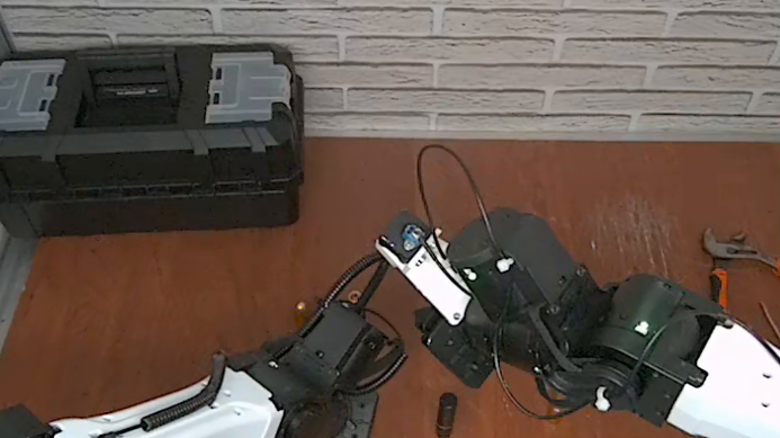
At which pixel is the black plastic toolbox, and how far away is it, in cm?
(45, 140), 97.9 cm
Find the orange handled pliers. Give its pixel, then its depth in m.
(718, 252), 1.089 m
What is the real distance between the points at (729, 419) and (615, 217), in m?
0.693
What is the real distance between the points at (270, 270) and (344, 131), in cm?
29.4
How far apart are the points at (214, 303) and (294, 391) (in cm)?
44.4
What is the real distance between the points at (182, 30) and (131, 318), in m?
0.401
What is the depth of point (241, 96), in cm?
102.6
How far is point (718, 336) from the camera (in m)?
0.492
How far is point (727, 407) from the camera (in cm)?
46.6
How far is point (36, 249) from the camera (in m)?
1.096
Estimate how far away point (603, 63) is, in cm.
117.5
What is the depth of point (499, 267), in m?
0.523
